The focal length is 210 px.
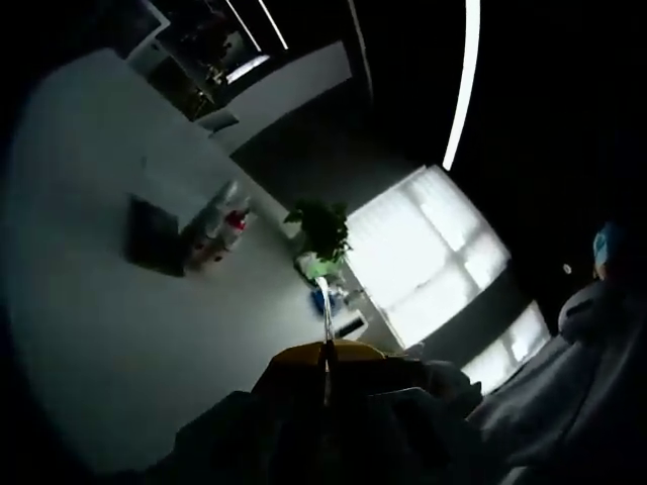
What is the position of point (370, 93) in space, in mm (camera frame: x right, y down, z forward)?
(679, -2344, 2737)

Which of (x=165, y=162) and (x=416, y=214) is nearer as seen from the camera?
(x=165, y=162)

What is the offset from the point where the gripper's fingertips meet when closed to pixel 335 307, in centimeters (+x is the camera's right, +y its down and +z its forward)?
(3.9, 25.5, 85.1)

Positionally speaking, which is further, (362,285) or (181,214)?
(362,285)

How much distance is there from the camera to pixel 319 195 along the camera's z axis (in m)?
2.84

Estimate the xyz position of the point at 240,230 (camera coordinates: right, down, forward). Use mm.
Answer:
(-167, -22, 387)

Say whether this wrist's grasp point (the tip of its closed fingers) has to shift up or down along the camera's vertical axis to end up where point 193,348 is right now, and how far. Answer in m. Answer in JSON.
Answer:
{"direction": "down", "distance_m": 0.107}

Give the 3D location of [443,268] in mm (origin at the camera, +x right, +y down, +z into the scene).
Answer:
(1382, 308, 2283)

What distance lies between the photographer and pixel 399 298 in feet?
7.64

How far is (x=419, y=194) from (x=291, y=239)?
2108mm

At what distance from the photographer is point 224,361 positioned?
0.28 m

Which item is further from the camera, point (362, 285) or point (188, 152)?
point (362, 285)

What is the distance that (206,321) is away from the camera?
0.31 m

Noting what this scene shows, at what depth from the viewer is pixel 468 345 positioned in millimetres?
1919

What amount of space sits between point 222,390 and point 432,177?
3105mm

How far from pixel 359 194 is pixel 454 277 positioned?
161.1 cm

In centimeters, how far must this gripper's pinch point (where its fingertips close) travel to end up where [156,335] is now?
24.8

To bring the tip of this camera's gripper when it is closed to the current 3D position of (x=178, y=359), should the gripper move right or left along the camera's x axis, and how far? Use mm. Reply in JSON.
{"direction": "left", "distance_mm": 201}

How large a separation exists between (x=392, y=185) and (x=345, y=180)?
652 millimetres

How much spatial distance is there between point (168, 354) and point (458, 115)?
2.31 m

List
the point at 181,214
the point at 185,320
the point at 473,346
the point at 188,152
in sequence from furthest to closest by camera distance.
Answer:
1. the point at 473,346
2. the point at 188,152
3. the point at 181,214
4. the point at 185,320

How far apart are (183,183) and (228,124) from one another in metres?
1.48

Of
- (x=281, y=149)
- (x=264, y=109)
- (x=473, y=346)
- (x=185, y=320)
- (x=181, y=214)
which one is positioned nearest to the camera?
(x=185, y=320)

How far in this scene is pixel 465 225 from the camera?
91.81 inches

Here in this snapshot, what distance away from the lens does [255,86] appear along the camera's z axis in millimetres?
2067

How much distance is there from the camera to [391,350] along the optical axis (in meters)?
2.15

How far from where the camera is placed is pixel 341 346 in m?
0.10
